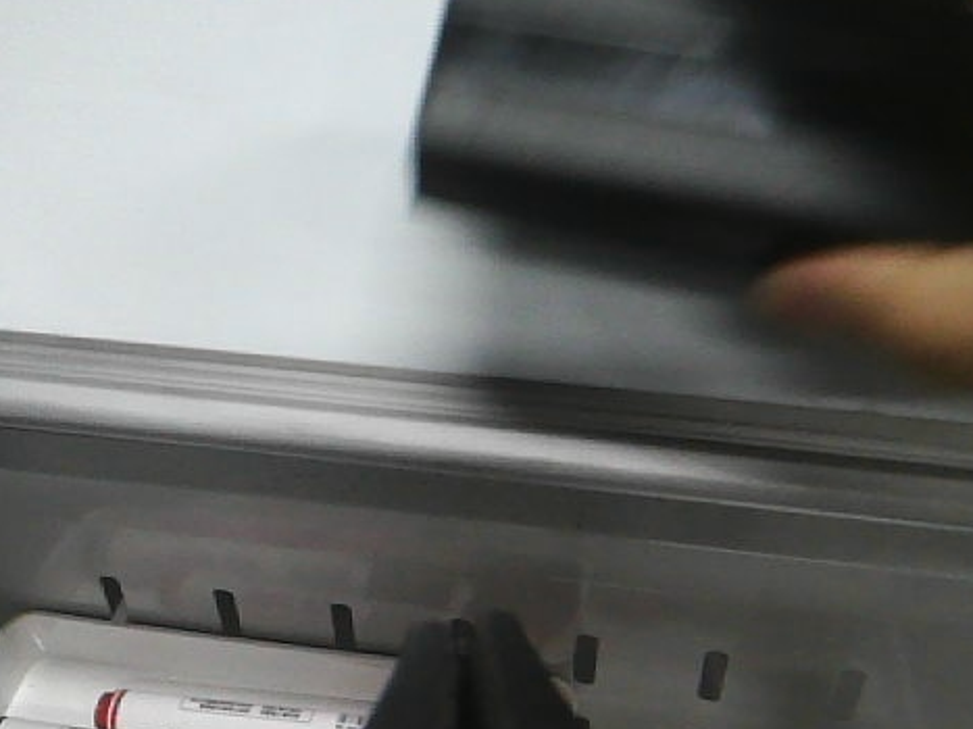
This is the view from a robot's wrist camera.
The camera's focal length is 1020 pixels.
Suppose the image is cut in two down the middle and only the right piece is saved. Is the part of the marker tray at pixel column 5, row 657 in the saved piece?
no

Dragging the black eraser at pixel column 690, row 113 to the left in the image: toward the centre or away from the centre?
toward the centre

